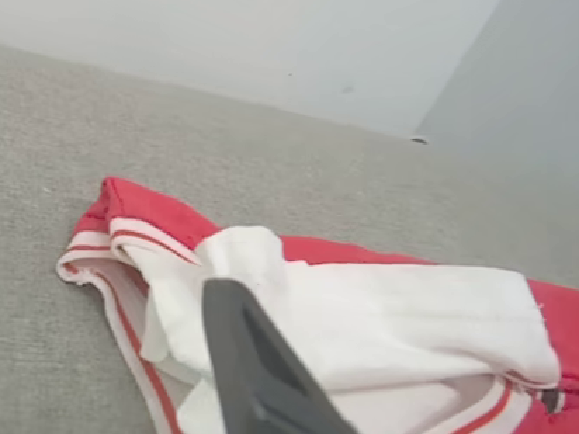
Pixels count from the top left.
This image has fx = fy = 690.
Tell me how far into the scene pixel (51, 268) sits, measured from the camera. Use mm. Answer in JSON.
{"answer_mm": 250}
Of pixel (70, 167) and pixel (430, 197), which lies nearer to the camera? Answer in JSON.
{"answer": "pixel (70, 167)"}
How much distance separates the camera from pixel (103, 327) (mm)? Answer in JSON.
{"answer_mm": 241}
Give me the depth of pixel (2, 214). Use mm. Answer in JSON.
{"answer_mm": 260}
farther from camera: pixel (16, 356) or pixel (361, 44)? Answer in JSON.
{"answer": "pixel (361, 44)"}
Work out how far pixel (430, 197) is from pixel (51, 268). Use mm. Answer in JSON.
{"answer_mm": 255}
